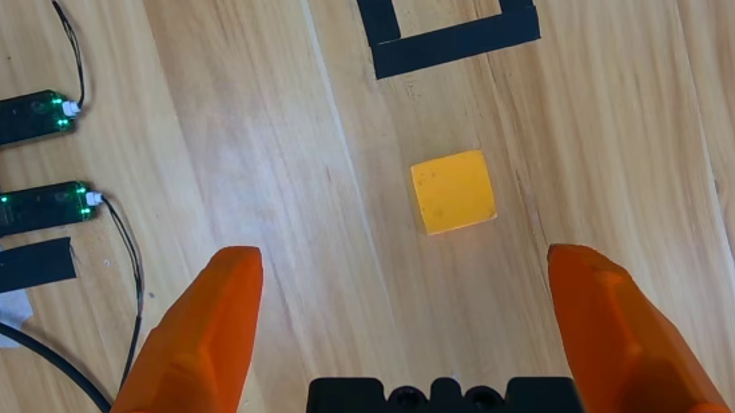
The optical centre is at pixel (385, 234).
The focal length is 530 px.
Q: What is the 3D position of the black tape rectangle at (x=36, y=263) relative to the camera, given as x, y, z in meters with axes x right, y down, z forward?
A: (-0.207, 0.018, 0.307)
